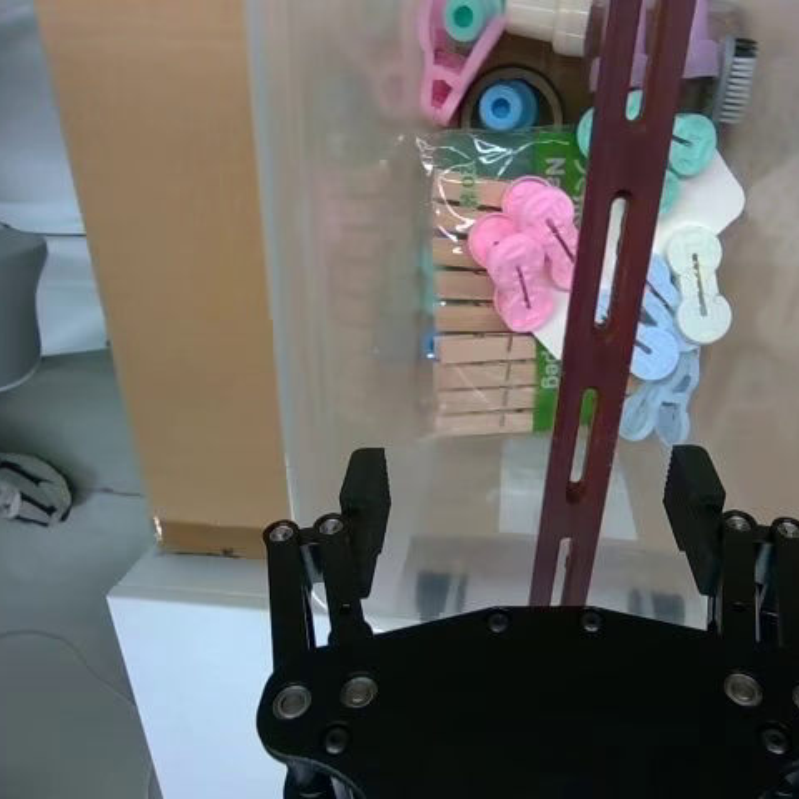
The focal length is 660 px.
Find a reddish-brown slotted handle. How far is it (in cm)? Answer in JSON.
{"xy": [628, 150], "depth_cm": 14.8}
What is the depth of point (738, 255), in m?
0.320
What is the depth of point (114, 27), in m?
0.309
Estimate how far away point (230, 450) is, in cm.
41.0
